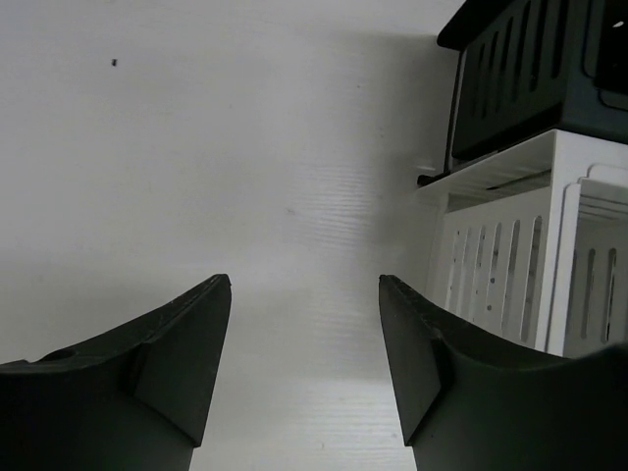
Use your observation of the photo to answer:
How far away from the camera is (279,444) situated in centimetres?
24.4

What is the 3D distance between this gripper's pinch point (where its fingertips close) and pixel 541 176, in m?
0.11

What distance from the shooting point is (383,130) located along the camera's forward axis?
0.26m

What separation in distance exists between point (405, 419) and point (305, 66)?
223 millimetres

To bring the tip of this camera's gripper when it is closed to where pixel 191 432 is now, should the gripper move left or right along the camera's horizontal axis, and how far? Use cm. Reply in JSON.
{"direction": "left", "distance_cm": 2.9}

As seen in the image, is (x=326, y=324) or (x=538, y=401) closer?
(x=538, y=401)

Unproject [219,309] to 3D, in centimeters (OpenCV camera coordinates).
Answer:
(-3.4, 2.4, 13.4)

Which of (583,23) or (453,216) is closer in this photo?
(583,23)

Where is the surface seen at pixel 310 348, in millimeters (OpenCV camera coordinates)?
(-4, 70, 248)

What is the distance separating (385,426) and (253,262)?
13.9cm

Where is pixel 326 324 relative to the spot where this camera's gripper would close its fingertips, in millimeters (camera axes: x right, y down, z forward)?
(12, 38, 100)

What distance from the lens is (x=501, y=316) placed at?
0.16 meters

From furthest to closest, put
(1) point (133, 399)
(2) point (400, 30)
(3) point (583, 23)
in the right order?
(2) point (400, 30)
(3) point (583, 23)
(1) point (133, 399)

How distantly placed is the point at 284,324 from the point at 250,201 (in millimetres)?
81

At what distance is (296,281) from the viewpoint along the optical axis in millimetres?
248

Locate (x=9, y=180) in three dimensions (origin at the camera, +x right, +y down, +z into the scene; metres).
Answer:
(-0.183, -0.036, 0.226)

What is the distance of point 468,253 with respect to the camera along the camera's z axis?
0.670 feet

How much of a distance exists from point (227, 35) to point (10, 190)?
163 millimetres

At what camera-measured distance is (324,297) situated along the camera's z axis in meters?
0.25

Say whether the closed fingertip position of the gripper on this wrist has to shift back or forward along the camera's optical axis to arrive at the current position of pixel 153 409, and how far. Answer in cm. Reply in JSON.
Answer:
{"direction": "back", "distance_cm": 6.8}

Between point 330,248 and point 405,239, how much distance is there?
0.170 feet

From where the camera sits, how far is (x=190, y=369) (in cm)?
10.5

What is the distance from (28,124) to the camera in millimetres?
229

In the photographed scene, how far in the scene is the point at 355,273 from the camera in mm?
253

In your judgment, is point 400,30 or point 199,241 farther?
point 400,30

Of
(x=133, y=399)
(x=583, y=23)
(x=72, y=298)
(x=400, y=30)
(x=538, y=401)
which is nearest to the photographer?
(x=538, y=401)

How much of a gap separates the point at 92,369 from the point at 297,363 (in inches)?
7.71
